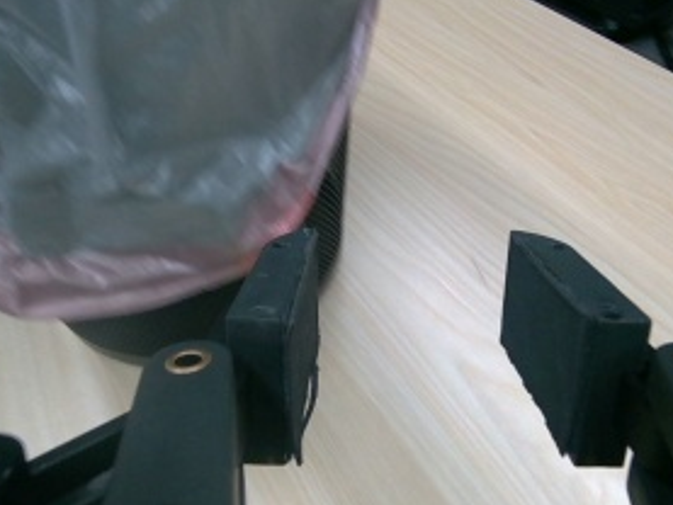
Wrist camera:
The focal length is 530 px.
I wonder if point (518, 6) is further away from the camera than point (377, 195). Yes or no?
Yes.
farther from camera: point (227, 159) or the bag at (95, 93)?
Point (227, 159).
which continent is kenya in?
africa
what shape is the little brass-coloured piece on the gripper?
it's a round ring with a hole in the middle.
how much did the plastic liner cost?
i can't tell its price from a photo.
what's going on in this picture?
a black two-fingered gripper is open above a light wood-grain surface, next to a dark ribbed bin-like container with a pinkish see-through plastic liner over its rim.
